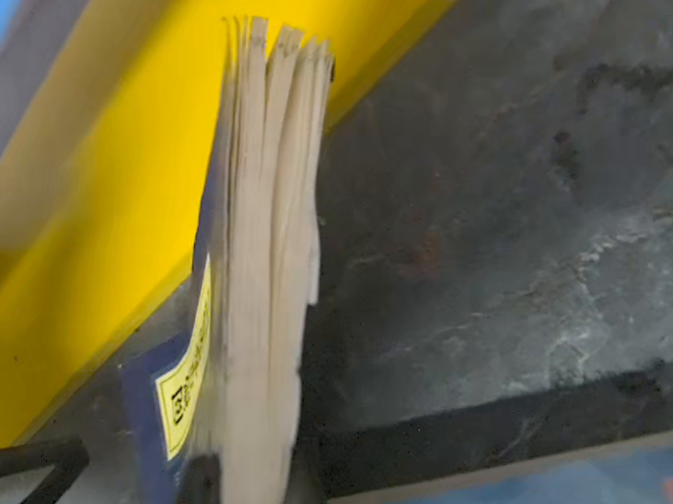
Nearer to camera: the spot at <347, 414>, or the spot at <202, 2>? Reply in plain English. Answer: From the camera's viewpoint, the closer of the spot at <347, 414> and the spot at <202, 2> is the spot at <347, 414>.
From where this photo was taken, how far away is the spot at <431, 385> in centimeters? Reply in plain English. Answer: The estimated depth of the spot at <431, 385> from the camera is 21 centimeters.
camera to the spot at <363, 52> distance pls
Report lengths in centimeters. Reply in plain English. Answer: The camera is separated from the spot at <363, 52> by 22 centimeters.
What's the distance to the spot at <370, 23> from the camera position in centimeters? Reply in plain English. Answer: Measured from the camera, the spot at <370, 23> is 22 centimeters away.
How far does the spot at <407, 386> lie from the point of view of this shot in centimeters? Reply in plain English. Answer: Looking through the camera, the spot at <407, 386> is about 22 centimeters away.
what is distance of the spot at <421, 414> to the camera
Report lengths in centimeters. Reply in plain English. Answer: The estimated depth of the spot at <421, 414> from the camera is 22 centimeters.
